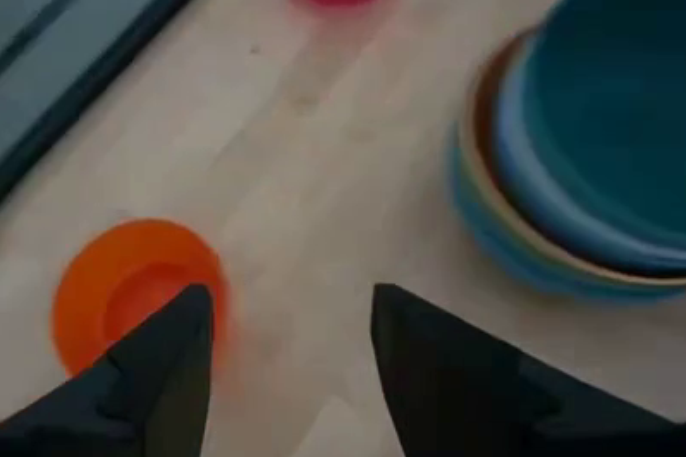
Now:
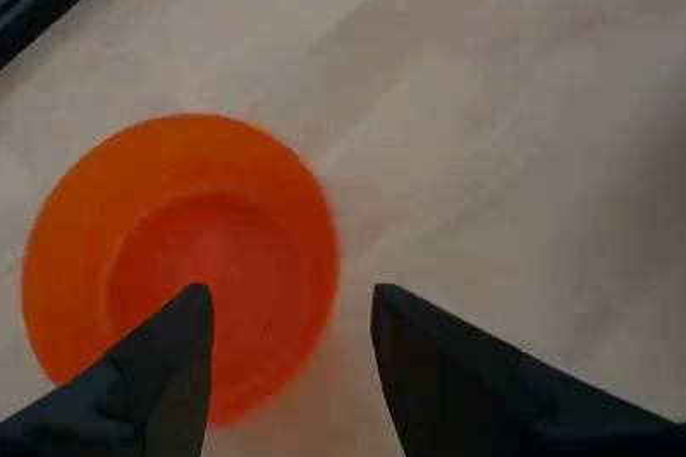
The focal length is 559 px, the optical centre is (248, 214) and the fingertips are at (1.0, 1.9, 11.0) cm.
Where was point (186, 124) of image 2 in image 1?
[140, 225]
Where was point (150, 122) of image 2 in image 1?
[117, 229]
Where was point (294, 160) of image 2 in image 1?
[202, 241]
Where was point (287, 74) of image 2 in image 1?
[193, 185]
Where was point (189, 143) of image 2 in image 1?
[141, 238]
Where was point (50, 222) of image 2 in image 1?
[64, 295]
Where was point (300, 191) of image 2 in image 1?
[207, 260]
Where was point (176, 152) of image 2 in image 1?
[134, 243]
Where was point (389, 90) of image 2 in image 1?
[254, 190]
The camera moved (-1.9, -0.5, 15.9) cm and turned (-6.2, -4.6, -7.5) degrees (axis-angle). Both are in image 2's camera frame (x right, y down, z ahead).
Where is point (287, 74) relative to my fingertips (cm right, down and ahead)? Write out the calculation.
Match in image 1: (193, 185)
Lens distortion: small
With the camera's turn undone = (193, 185) rotated by (6.2, 4.6, 7.5) degrees = (246, 120)
Shift in y = 120 − 74 = 46 px
Pixels from centre = 120 − 214 = -94 px
Depth = (focal length × move down − pixels from centre × move ahead) / shift = (559 × (-0.5) − (-94) × 15.9) / 46 = (-279.5 − (-1494.6)) / 46 = 1215.1 / 46 = 26.4 cm
Right of the camera = (x − centre x) × depth / focal length = (287 − 248) × 26.4 / 559 = 1.8 cm
Down from the camera = (y − centre y) × depth / focal length = (74 − 214) × 26.4 / 559 = -6.6 cm
From the fingertips = (right, down, depth) − fingertips = (1.8, -6.6, 26.4) − (1.0, 1.9, 11.0) = (0.8, -8.5, 15.4) cm
If I closed now, would that point be between the fingertips? no
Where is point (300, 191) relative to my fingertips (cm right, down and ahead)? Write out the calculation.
Match in image 1: (207, 260)
Lens distortion: small
With the camera's turn undone = (207, 260) rotated by (6.2, 4.6, 7.5) degrees = (250, 197)
Shift in x = 250 − 300 = -50 px
Pixels from centre = 250 − 248 = 2 px
Depth = (focal length × move right − pixels from centre × move ahead) / shift = (559 × (-1.9) − 2 × 15.9) / (-50) = (-1062.1 − 31.8) / (-50) = -1093.9 / (-50) = 21.9 cm
Right of the camera = (x − centre x) × depth / focal length = (300 − 248) × 21.9 / 559 = 2.0 cm
Down from the camera = (y − centre y) × depth / focal length = (191 − 214) × 21.9 / 559 = -0.9 cm
From the fingertips = (right, down, depth) − fingertips = (2.0, -0.9, 21.9) − (1.0, 1.9, 11.0) = (1.0, -2.8, 10.9) cm
If I closed now, would that point be between the fingertips? no
